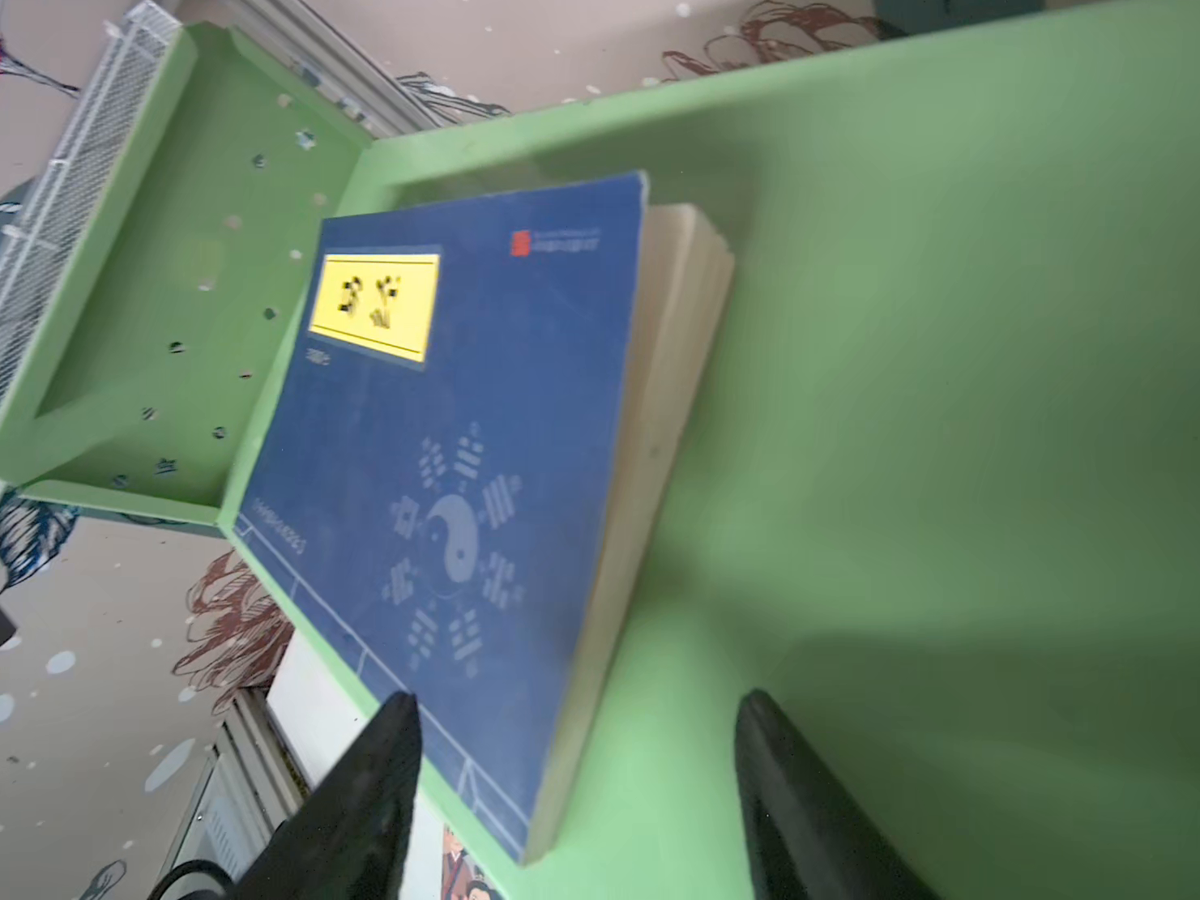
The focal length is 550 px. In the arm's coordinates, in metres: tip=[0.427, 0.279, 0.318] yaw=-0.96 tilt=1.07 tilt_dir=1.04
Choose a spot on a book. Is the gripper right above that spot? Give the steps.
Book: pixel (459, 479)
Spot straight below the gripper: (651, 711)
Error right in the image ≈ -0.038 m
Error up in the image ≈ 0.049 m
Image right, in the arm's axes = (cos(yaw), sin(yaw)) = (cos(-0.96), sin(-0.96)) = (0.574, -0.819)
Image up, in the arm's axes = (-sin(yaw), cos(yaw)) = (0.819, 0.574)
Move = error right × image right + error up × image up = -0.038 × (0.574, -0.819) + 0.049 × (0.819, 0.574) = (0.018, 0.059) m
Target = tip + move = (0.427, 0.279) + (0.018, 0.059) = (0.445, 0.338) m
Length of the move = √(0.018² + 0.059²) = 0.062 m
Lined up (within 0.02 m)? 0.062 ≥ 0.02, so no
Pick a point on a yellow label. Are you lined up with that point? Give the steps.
Yellow label: pixel (377, 290)
Spot straight below the gripper: (651, 711)
Error right in the image ≈ -0.074 m
Error up in the image ≈ 0.115 m
Image right, in the arm's axes = (cos(yaw), sin(yaw)) = (cos(-0.96), sin(-0.96)) = (0.574, -0.819)
Image up, in the arm's axes = (-sin(yaw), cos(yaw)) = (0.819, 0.574)
Move = error right × image right + error up × image up = -0.074 × (0.574, -0.819) + 0.115 × (0.819, 0.574) = (0.052, 0.127) m
Target = tip + move = (0.427, 0.279) + (0.052, 0.127) = (0.479, 0.406) m
Length of the move = √(0.052² + 0.127²) = 0.137 m
Lined up (within 0.02 m)? 0.137 ≥ 0.02, so no
